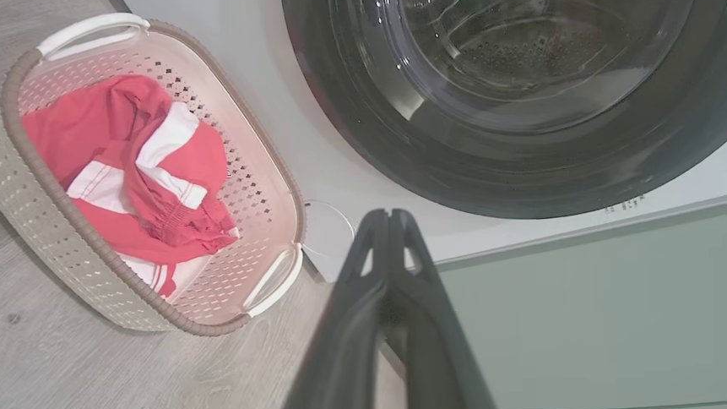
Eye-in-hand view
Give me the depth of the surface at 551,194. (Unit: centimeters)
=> 47.7
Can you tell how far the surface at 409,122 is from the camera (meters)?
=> 0.494
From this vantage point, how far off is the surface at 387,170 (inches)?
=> 20.5
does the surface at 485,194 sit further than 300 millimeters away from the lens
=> Yep
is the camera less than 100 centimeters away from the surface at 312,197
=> Yep
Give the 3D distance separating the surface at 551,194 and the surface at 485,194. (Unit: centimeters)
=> 7.9
